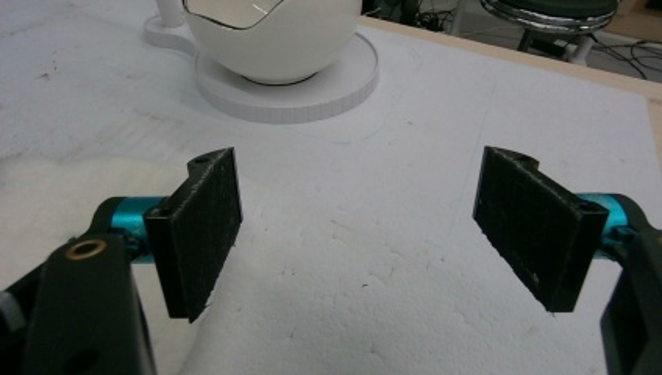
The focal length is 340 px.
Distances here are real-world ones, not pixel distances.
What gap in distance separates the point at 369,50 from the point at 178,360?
288 mm

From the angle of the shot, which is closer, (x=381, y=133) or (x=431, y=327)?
(x=431, y=327)

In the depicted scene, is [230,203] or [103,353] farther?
[230,203]

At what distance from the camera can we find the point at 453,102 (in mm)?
289

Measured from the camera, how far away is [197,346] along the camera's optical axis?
15.3cm

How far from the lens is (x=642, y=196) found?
22.0cm

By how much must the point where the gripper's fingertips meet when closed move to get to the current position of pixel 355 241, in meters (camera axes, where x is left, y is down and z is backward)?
(-0.005, 0.024, -0.080)

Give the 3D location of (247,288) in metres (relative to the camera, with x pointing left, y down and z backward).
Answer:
(0.042, 0.051, -0.172)

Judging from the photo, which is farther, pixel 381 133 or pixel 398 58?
pixel 398 58

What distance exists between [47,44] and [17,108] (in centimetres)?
11.8

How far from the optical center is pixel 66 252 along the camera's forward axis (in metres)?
0.07

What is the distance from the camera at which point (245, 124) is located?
262mm

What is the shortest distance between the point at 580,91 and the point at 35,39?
54.1 cm

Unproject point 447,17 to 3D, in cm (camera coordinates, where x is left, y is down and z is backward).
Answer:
(-66.2, -95.9, -191.4)

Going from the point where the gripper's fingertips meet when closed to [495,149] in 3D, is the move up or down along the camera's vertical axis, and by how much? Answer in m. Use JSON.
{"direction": "up", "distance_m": 0.018}

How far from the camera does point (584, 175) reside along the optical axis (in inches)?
9.14

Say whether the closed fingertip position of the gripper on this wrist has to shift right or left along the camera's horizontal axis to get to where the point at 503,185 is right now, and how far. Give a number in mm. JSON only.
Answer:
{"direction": "right", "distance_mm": 40}

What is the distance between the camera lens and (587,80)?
0.33m

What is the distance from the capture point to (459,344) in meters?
0.15

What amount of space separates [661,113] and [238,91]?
354 millimetres

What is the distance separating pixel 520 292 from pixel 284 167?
156mm

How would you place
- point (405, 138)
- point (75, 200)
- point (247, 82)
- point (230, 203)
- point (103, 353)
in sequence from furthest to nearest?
point (247, 82), point (405, 138), point (75, 200), point (230, 203), point (103, 353)

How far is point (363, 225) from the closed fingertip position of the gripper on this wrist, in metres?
0.09

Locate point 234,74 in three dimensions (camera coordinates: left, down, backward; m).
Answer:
(0.081, -0.095, -0.286)

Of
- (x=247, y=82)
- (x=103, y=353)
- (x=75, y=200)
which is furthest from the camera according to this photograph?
(x=247, y=82)

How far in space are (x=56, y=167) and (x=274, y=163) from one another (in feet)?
0.47

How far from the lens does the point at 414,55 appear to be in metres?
0.35
